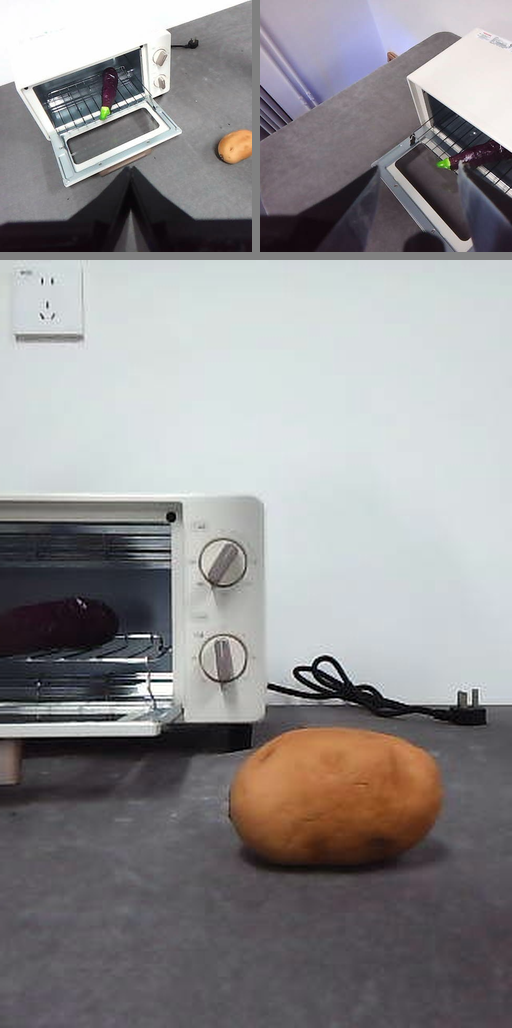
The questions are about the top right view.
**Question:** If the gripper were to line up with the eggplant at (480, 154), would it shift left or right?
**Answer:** Right

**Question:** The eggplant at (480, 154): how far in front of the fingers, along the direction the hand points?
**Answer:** 265 mm

